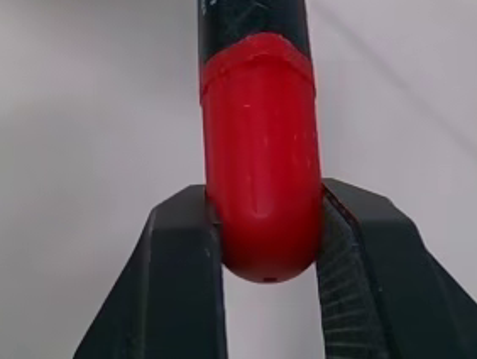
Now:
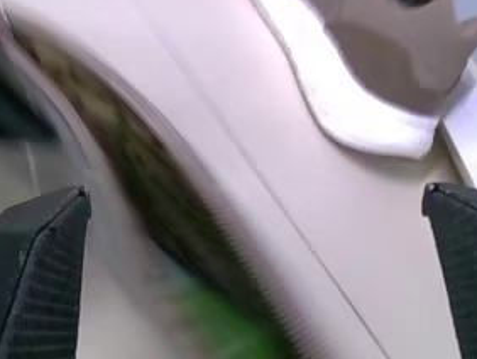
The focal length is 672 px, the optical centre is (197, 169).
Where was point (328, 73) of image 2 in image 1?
out of view
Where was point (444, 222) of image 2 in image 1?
on the gripper
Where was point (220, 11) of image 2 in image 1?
out of view
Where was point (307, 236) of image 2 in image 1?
out of view
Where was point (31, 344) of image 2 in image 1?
on the gripper
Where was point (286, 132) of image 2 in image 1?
out of view
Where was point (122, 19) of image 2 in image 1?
out of view
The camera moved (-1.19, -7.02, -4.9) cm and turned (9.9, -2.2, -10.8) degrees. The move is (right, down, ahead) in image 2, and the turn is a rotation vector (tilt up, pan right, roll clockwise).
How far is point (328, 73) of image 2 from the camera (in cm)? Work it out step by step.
In image 1: out of view, so can't triangulate
Depth ≈ 45.3 cm
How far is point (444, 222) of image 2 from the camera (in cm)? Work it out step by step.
In image 1: it moves with the camera, so can't triangulate
Depth ≈ 9.8 cm
